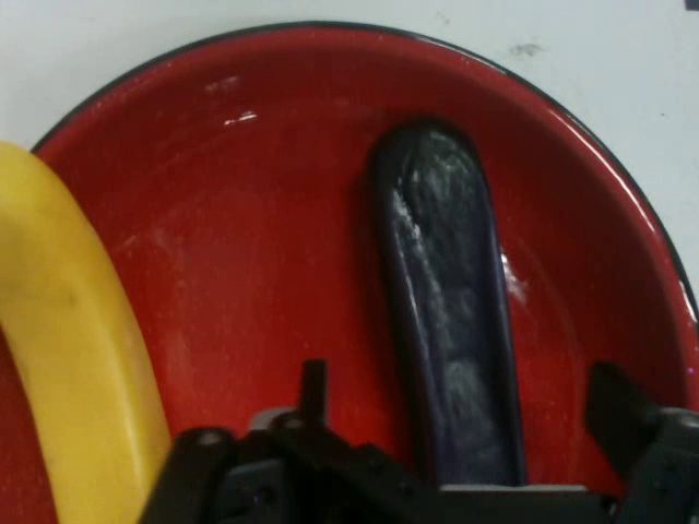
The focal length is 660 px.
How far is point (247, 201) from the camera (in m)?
0.246
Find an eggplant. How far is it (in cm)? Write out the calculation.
Pixel: (448, 307)
Edges: (391, 316), (506, 296)
Size in the image = sqrt((506 - 391)^2 + (316 - 296)^2) = 117 px
Actual size ≈ 3.9 cm
Distance = focal length * actual size / size in the image = 660 * 3.9 / 117 = 22.0 cm
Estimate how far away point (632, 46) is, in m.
0.258
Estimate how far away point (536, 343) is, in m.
0.238
